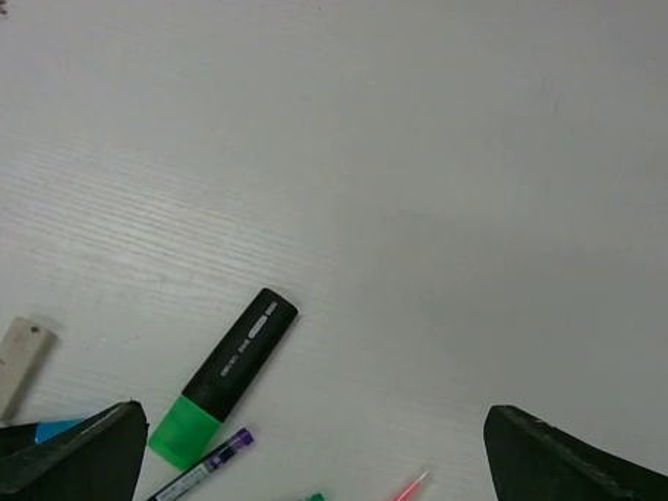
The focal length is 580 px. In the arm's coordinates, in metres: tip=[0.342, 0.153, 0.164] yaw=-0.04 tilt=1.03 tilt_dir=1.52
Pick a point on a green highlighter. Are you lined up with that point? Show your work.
Green highlighter: pixel (204, 405)
Going straight down, the gripper lands at: (313, 426)
Offset right in the picture ≈ -0.057 m
Offset up in the picture ≈ 0.012 m
Picture right, in the arm's axes = (cos(yaw), sin(yaw)) = (cos(-0.04), sin(-0.04)) = (0.999, -0.040)
Picture up, in the arm's axes = (-sin(yaw), cos(yaw)) = (0.040, 0.999)
Move = offset right * picture right + offset up * picture up = -0.057 * (0.999, -0.040) + 0.012 * (0.040, 0.999) = (-0.056, 0.014) m
Goal = tip + move = (0.342, 0.153) + (-0.056, 0.014) = (0.286, 0.167) m
Distance to move = sqrt((-0.056)^2 + 0.014^2) = 0.058 m
Lined up (within 0.02 m)? 0.058 >= 0.02, so no
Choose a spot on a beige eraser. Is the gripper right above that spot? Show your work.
Beige eraser: pixel (21, 352)
Going straight down, the gripper lands at: (313, 426)
Offset right in the picture ≈ -0.156 m
Offset up in the picture ≈ 0.040 m
Picture right, in the arm's axes = (cos(yaw), sin(yaw)) = (cos(-0.04), sin(-0.04)) = (0.999, -0.040)
Picture up, in the arm's axes = (-sin(yaw), cos(yaw)) = (0.040, 0.999)
Move = offset right * picture right + offset up * picture up = -0.156 * (0.999, -0.040) + 0.040 * (0.040, 0.999) = (-0.154, 0.046) m
Goal = tip + move = (0.342, 0.153) + (-0.154, 0.046) = (0.188, 0.199) m
Distance to move = sqrt((-0.154)^2 + 0.046^2) = 0.161 m
Lined up (within 0.02 m)? 0.161 >= 0.02, so no
